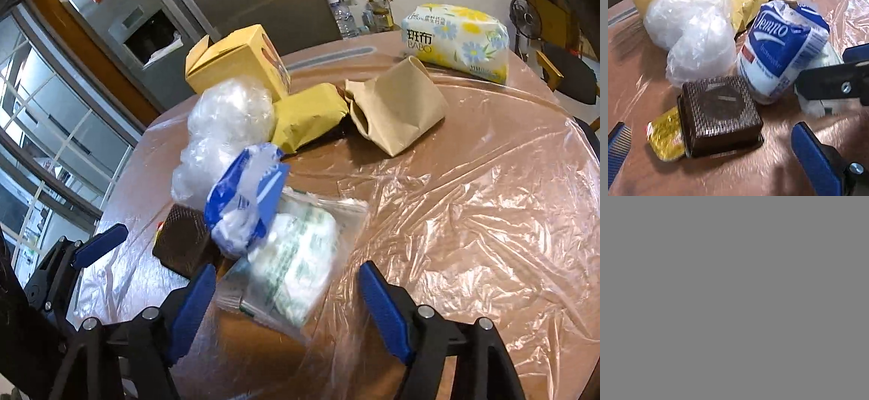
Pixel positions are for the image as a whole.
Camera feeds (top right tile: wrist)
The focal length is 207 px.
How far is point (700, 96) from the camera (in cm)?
13.5
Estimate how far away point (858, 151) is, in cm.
11.1
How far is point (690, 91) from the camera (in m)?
0.137
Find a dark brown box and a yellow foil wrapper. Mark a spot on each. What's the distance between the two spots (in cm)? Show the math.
Dark brown box: pixel (719, 115), depth: about 12.6 cm
Yellow foil wrapper: pixel (665, 134), depth: about 14.1 cm
Difference in the image plane: about 4.2 cm
Depth difference = 14.1 - 12.6 = 1.5 cm
Distance = sqrt(difference in the image plane^2 + depth difference^2) = sqrt(4.2^2 + 1.5^2) = 4.5 cm
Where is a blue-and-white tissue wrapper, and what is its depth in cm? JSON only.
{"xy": [779, 49], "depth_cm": 12.7}
